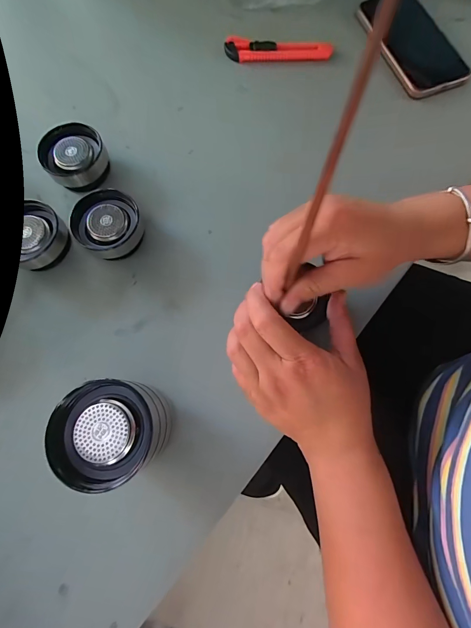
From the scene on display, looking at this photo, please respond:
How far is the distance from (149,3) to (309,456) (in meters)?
0.580

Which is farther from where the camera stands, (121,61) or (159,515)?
(121,61)

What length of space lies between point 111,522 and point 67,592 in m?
0.058

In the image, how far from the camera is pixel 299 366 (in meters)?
0.231

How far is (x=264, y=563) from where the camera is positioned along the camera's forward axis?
88.5 centimetres

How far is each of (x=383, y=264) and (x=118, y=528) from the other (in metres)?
0.307

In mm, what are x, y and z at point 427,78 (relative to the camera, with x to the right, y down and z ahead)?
(316, -387, 504)

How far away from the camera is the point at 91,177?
0.344 metres

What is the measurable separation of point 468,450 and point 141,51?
52.0 cm

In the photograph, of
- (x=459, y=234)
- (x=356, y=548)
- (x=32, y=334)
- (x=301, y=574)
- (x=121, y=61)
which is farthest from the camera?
(x=301, y=574)

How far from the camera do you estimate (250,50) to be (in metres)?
0.394

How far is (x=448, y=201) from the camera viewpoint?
25.4cm

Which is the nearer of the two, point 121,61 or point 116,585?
point 116,585

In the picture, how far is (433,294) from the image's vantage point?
41.0 centimetres

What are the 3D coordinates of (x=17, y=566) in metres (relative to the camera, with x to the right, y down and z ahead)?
(-0.183, 0.212, 0.257)

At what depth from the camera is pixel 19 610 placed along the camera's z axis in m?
0.246

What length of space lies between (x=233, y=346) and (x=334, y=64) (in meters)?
0.393

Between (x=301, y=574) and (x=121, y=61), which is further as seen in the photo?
(x=301, y=574)

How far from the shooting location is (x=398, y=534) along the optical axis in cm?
22.2

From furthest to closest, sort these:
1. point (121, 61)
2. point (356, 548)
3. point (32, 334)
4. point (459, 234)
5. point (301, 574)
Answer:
point (301, 574)
point (121, 61)
point (32, 334)
point (459, 234)
point (356, 548)

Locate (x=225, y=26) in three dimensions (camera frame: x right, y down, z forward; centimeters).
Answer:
(-1.3, -38.8, 41.3)

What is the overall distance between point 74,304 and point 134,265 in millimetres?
71

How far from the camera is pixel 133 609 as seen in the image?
240mm
